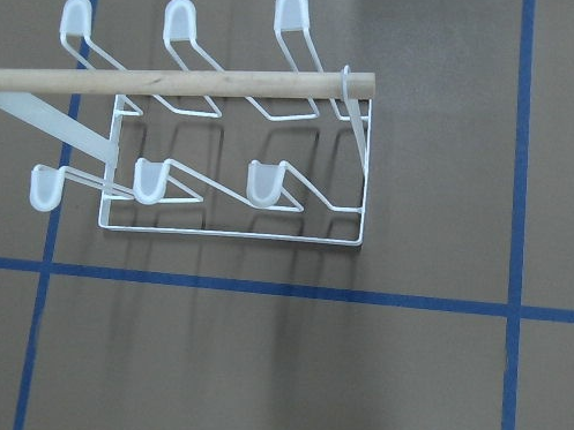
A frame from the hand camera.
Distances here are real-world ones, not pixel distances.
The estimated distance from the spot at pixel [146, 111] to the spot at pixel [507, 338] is 0.362 m.
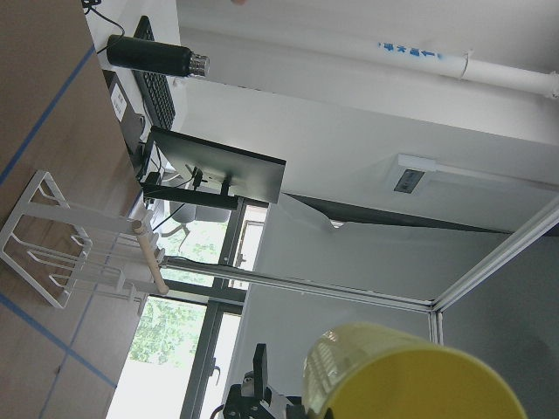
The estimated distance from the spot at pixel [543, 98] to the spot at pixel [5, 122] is 2.840 m.
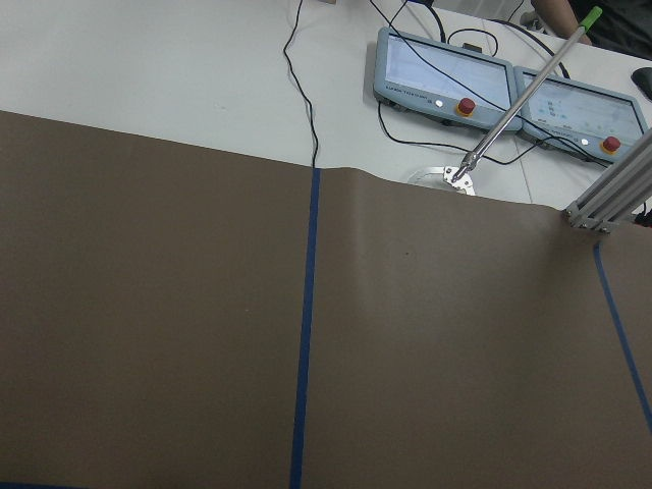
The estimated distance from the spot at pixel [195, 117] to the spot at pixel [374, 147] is 0.304 m.
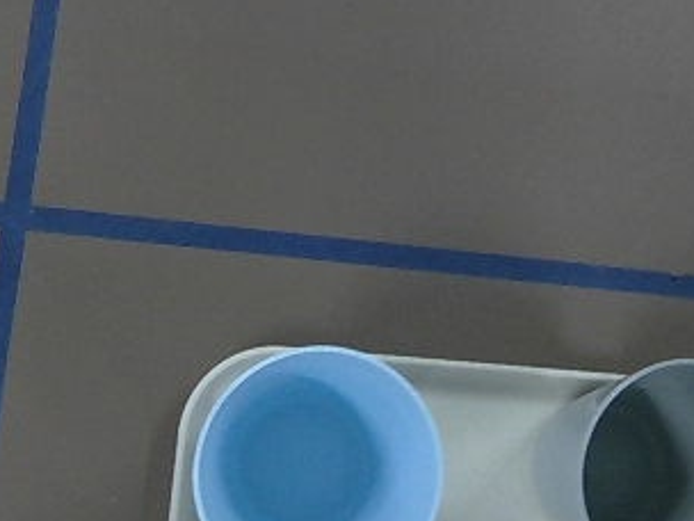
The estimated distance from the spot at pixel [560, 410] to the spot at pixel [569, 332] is 0.034 m.
